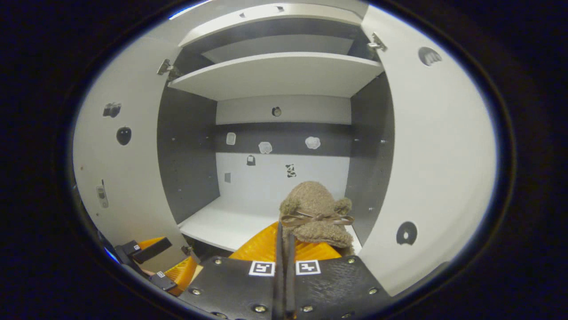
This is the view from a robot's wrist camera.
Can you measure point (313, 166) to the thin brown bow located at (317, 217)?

36.2 centimetres

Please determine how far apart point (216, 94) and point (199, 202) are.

42.4 centimetres

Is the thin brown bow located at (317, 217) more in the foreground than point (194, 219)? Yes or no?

Yes

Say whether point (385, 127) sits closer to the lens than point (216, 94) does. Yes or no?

Yes

